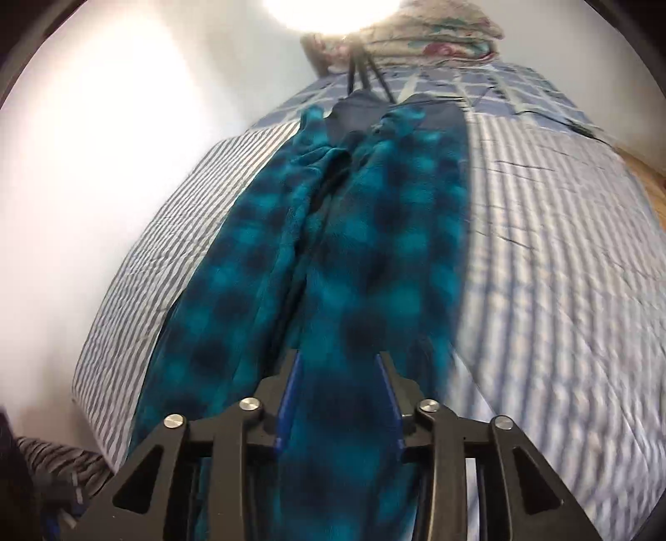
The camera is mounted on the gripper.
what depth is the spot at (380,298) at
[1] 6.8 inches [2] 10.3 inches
1

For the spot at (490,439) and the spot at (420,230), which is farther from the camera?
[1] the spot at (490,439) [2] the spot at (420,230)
2

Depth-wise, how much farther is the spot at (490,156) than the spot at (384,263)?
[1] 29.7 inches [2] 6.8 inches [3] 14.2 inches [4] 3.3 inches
4

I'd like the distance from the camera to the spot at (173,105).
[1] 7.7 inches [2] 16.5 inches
2

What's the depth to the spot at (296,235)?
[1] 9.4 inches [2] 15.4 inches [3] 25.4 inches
1

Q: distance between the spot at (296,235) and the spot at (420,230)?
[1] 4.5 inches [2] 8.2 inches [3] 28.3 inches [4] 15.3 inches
1

